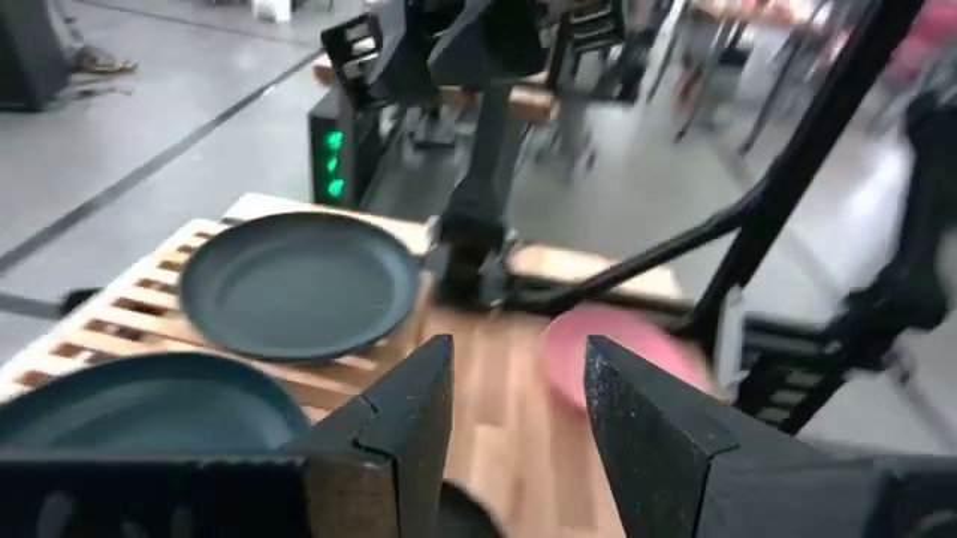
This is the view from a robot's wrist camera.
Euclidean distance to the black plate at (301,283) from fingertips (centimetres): 35.8
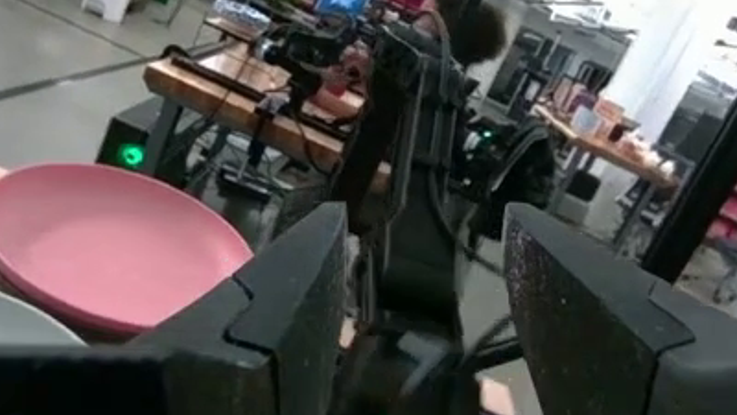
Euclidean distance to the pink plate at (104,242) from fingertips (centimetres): 41.6
